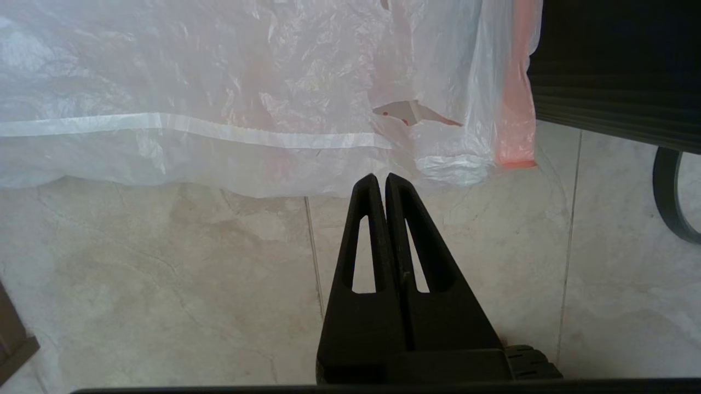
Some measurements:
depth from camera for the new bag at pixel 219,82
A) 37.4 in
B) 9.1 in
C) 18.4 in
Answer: B)
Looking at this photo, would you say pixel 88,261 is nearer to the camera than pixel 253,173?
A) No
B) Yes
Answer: A)
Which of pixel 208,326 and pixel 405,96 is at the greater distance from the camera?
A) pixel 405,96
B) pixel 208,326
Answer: B)
